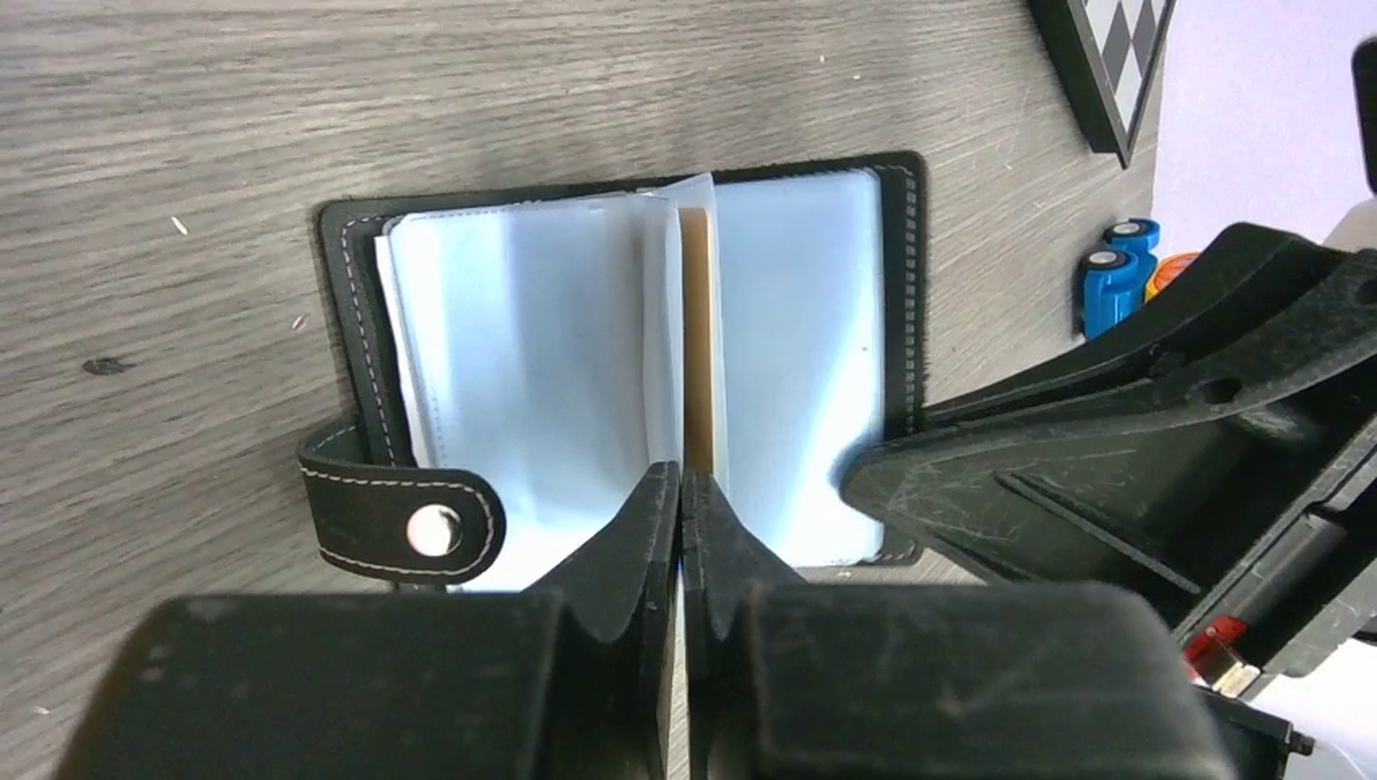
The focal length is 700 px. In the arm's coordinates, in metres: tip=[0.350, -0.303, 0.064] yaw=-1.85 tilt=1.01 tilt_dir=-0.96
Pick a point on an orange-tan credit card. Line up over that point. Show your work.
Orange-tan credit card: at (699, 350)
Going straight down, the gripper lands at: (547, 442)
Error right in the picture ≈ 0.004 m
Error up in the picture ≈ 0.027 m
Picture right, in the arm's axes = (cos(yaw), sin(yaw)) = (cos(-1.85), sin(-1.85)) = (-0.276, -0.961)
Picture up, in the arm's axes = (-sin(yaw), cos(yaw)) = (0.961, -0.276)
Move = error right × picture right + error up × picture up = 0.004 × (-0.276, -0.961) + 0.027 × (0.961, -0.276) = (0.025, -0.011) m
Target = tip + move = (0.350, -0.303) + (0.025, -0.011) = (0.375, -0.314) m
Distance to move = √(0.025² + (-0.011)²) = 0.027 m
Lined up to begin with (within 0.02 m)? 0.027 ≥ 0.02, so no
